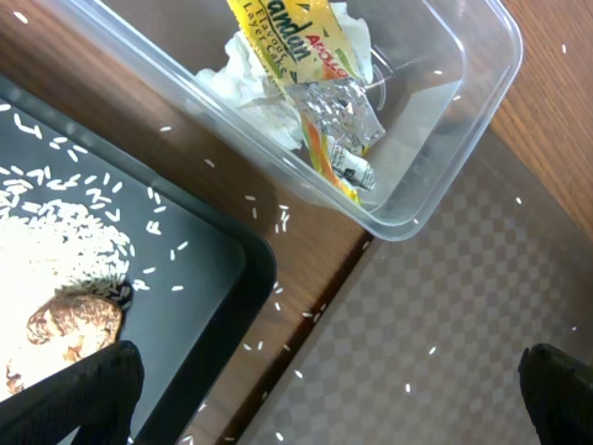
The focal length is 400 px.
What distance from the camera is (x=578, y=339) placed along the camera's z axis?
35.8cm

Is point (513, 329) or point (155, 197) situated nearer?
point (155, 197)

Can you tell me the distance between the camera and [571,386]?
0.073 metres

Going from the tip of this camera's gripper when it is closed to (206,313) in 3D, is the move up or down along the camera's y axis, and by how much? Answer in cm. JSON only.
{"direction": "down", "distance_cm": 2.2}

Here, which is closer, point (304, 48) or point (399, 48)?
point (304, 48)

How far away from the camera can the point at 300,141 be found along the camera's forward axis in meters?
0.231

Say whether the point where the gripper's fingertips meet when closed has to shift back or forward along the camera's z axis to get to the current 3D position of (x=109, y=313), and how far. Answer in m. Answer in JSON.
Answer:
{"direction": "forward", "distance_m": 0.125}

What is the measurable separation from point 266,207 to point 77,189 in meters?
0.105

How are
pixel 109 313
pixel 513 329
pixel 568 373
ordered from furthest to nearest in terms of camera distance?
pixel 513 329
pixel 109 313
pixel 568 373

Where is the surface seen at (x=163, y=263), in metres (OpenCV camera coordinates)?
(-0.077, 0.024, 0.243)

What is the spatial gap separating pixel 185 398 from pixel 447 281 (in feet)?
0.664

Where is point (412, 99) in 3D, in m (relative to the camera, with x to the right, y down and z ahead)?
(0.077, -0.082, 0.261)

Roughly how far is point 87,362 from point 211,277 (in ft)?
0.561

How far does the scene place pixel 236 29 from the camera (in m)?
0.244

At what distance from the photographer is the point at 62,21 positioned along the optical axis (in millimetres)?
222

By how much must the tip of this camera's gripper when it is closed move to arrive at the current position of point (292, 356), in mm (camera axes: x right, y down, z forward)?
(-11, 58, 181)

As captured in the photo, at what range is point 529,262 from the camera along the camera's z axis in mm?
331

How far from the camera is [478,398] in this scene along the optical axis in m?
0.325

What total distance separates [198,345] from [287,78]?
0.166 m

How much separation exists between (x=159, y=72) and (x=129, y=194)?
0.093 meters

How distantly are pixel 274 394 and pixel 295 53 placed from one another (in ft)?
0.705

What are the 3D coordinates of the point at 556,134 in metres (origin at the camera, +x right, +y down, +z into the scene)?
(0.232, -0.079, 0.336)

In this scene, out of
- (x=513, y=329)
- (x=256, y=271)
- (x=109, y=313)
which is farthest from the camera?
(x=513, y=329)

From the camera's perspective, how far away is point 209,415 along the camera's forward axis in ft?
0.860

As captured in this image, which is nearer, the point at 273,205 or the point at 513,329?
the point at 273,205

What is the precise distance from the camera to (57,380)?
7.5 centimetres

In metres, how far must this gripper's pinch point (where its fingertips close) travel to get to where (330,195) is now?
0.089
